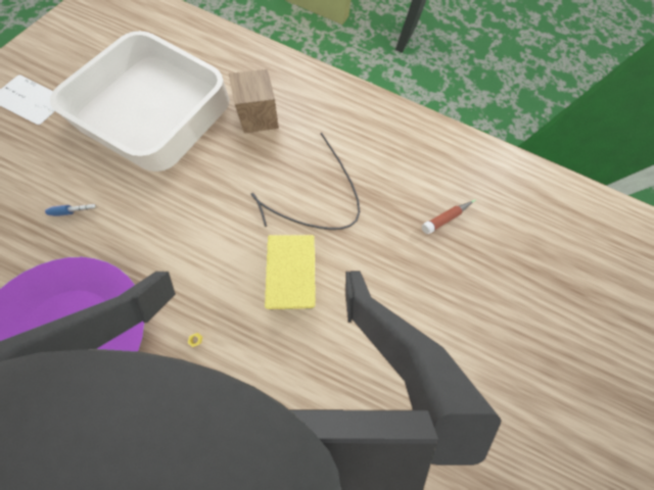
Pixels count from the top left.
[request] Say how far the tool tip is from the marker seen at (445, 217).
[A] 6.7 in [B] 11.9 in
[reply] [B] 11.9 in
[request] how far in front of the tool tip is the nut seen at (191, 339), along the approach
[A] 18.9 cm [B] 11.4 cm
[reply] [B] 11.4 cm
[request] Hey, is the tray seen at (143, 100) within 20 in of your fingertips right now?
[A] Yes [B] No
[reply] [A] Yes
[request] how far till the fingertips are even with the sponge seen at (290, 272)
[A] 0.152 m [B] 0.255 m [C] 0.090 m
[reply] [A] 0.152 m
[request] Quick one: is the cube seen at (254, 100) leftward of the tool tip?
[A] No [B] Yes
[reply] [B] Yes
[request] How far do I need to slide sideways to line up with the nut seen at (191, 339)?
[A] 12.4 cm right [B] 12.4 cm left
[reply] [B] 12.4 cm left
